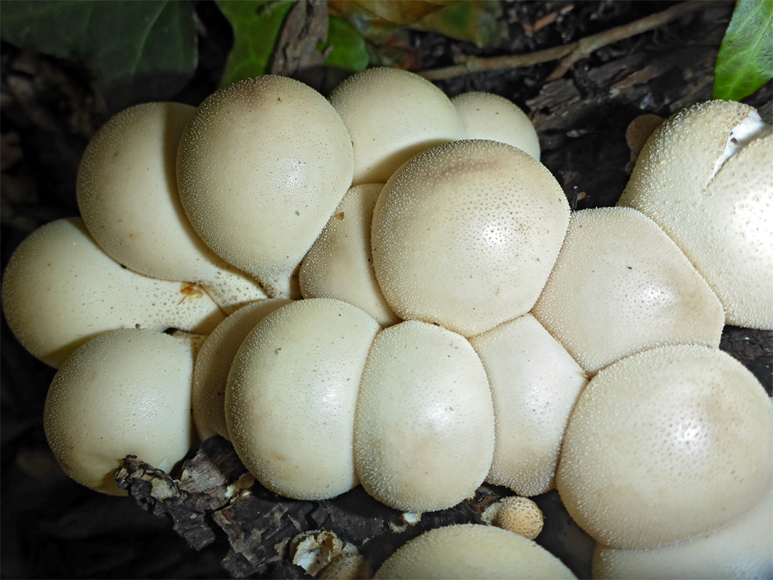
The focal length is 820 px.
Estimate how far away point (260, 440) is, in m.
0.11
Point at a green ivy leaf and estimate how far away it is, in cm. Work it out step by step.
Pixel: (345, 46)
Endpoints: (330, 16), (357, 71)
Size in pixels = √((357 - 330)² + (71 - 16)²) = 61 px
Physical size ≈ 1.2 cm
Depth = focal length × physical size / size in pixels = 820 × 1.2 / 61 = 16.1 cm
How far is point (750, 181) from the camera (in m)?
0.11
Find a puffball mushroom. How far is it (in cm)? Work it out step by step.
Pixel: (263, 174)
Endpoints: (254, 276), (273, 76)
Size in pixels = √((273 - 254)² + (276 - 76)²) = 201 px
Physical size ≈ 2.9 cm
Depth = focal length × physical size / size in pixels = 820 × 2.9 / 201 = 11.8 cm
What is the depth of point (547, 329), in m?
0.12
